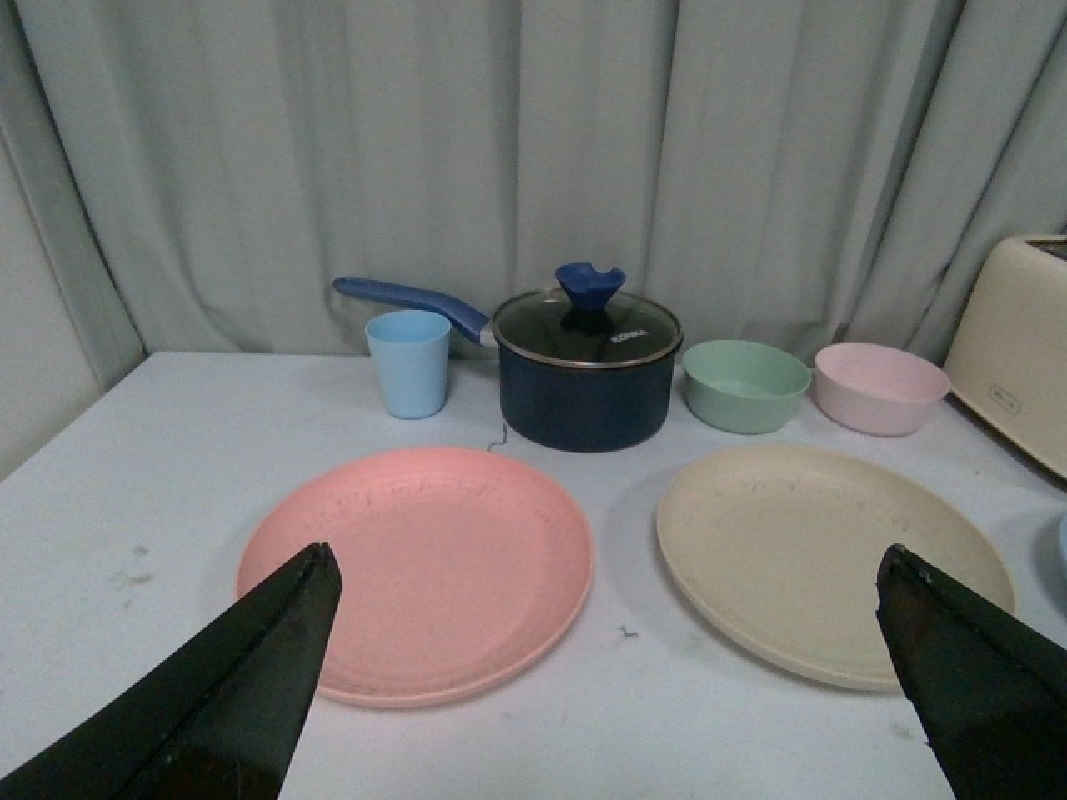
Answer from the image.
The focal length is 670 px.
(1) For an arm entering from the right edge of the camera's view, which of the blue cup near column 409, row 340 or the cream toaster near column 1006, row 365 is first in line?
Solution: the cream toaster
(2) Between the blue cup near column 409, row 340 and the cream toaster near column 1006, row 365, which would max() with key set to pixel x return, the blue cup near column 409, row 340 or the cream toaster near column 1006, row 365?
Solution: the cream toaster
